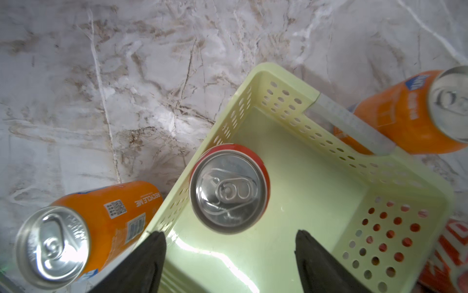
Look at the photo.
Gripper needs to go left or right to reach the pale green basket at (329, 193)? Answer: right
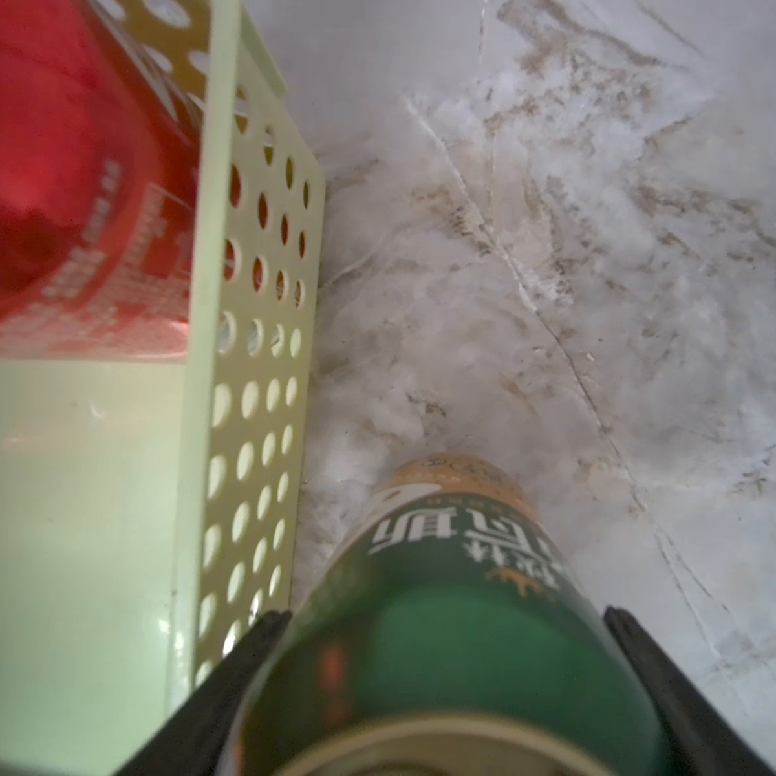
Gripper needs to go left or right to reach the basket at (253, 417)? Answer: left
